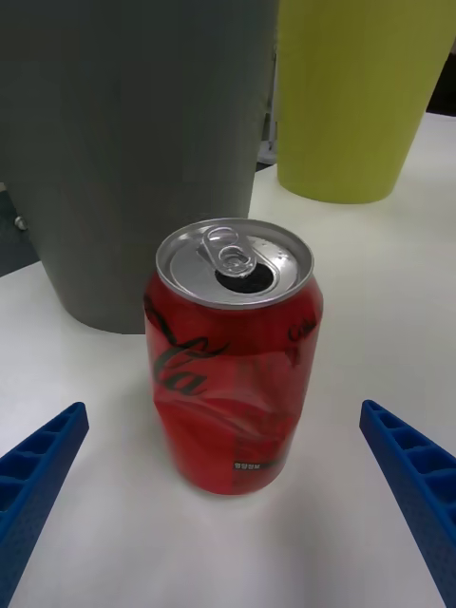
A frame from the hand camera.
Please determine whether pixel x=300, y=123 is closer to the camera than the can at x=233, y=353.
no
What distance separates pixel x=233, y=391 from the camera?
130 millimetres
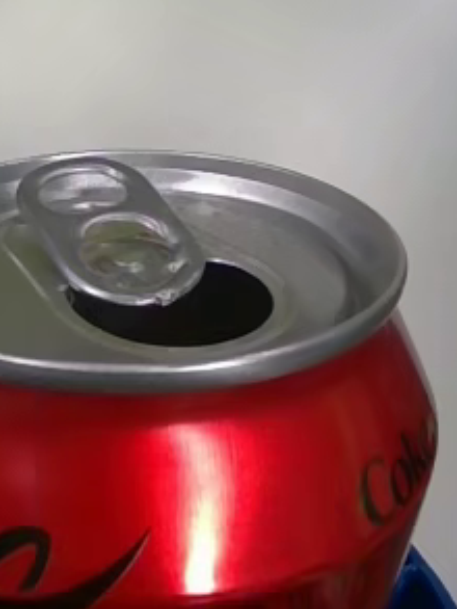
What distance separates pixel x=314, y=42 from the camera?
481 millimetres
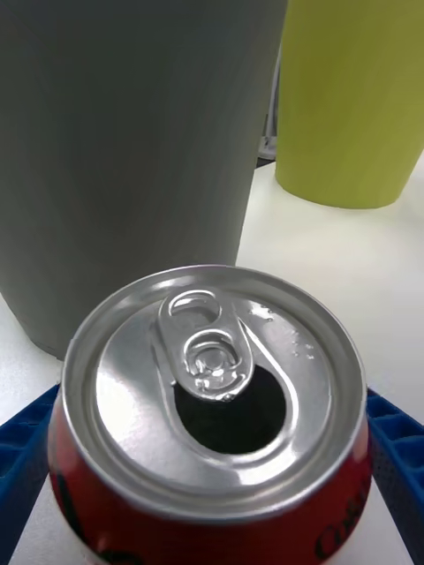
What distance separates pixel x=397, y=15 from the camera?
264 millimetres
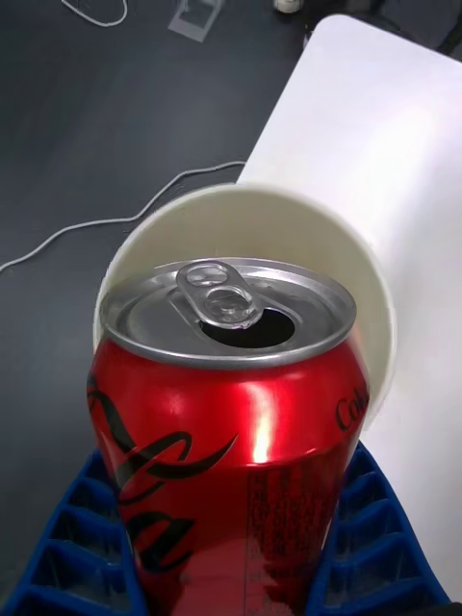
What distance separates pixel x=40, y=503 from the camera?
1130 millimetres
